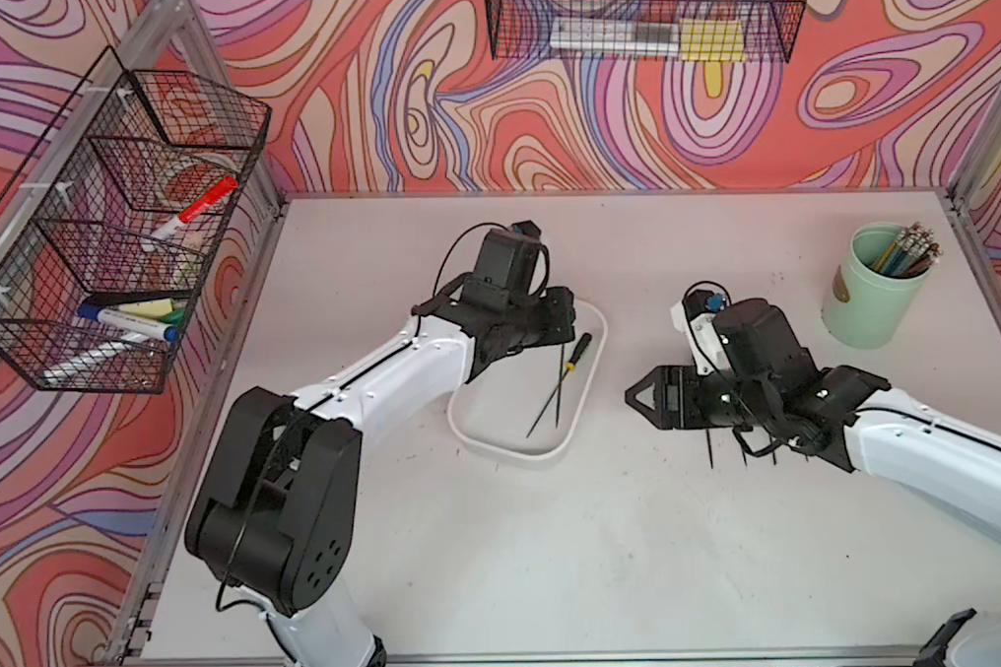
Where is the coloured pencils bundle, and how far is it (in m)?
(911, 251), 0.917 m
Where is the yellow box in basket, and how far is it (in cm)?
(698, 33), 92.7 cm
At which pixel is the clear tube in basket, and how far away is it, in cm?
(651, 38), 83.5 cm
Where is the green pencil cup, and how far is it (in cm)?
(865, 305), 98.9 cm
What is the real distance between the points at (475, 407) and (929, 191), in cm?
86.3
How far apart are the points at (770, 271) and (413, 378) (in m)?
0.70
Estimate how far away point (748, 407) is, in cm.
69.8
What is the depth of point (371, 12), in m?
1.01
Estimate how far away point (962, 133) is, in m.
1.18
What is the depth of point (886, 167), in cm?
124.5
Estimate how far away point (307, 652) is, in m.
0.57
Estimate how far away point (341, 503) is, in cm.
47.9
